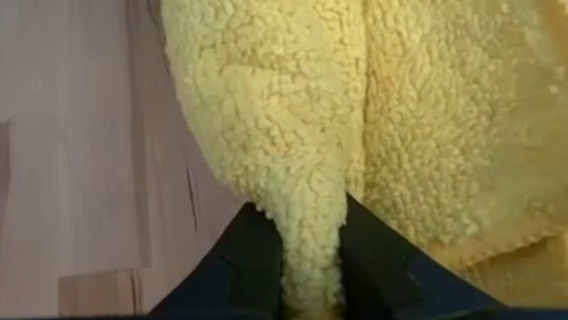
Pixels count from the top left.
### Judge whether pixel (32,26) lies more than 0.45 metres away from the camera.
no

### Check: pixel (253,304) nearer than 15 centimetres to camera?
yes

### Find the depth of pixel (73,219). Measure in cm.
That's 15 centimetres.

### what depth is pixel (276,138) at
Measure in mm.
Maybe 97 millimetres.

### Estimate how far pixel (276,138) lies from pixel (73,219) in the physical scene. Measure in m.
0.09 metres

